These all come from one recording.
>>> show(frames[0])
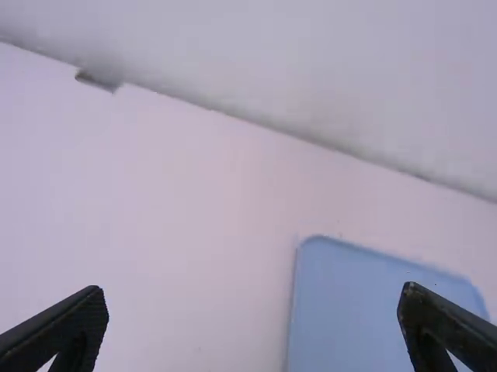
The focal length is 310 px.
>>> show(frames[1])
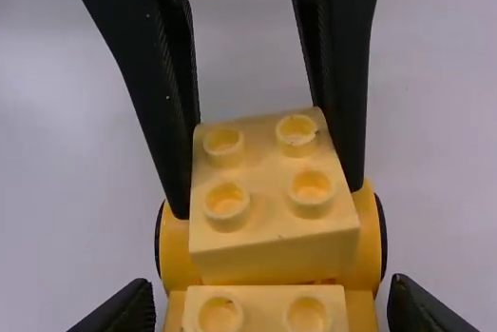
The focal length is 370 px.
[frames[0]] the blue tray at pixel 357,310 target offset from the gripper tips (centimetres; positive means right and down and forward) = 12.9, 21.9, 19.6
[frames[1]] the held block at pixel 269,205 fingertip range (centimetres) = 3.4
